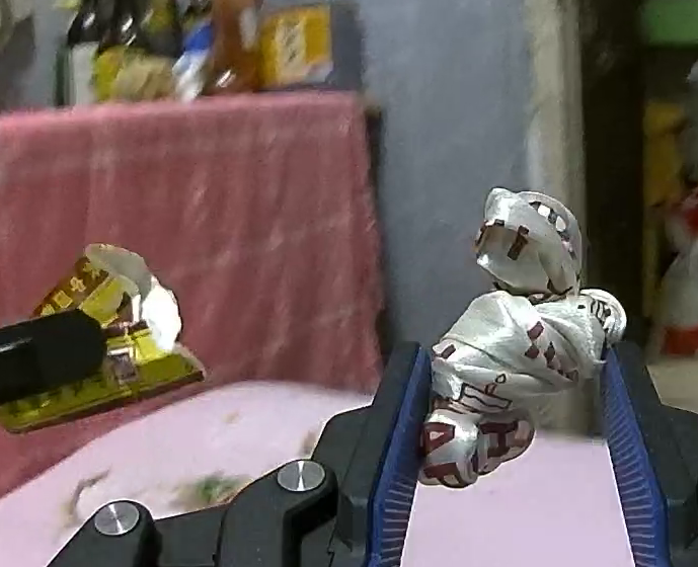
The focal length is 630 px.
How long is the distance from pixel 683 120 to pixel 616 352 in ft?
5.445

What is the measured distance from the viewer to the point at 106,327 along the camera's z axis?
0.169 m

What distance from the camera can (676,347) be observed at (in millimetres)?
1511

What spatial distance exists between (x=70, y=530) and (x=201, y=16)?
2.560ft

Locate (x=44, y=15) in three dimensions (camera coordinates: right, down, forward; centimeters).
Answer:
(-54.1, -41.2, 89.2)

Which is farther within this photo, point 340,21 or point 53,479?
point 340,21

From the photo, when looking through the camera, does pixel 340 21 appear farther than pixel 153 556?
Yes

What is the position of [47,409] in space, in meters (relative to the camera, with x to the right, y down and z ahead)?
(-0.085, 0.036, 0.157)

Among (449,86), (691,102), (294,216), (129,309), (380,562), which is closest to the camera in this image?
(380,562)

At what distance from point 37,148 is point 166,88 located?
14.28 inches

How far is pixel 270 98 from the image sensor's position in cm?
63.3

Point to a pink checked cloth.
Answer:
(108, 233)

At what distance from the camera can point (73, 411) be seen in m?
0.159

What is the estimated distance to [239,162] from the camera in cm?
59.8

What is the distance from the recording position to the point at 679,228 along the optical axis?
57.77 inches

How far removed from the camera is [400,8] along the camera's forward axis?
0.779 m

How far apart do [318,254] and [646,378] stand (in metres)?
0.627

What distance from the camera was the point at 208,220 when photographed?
1.883 feet
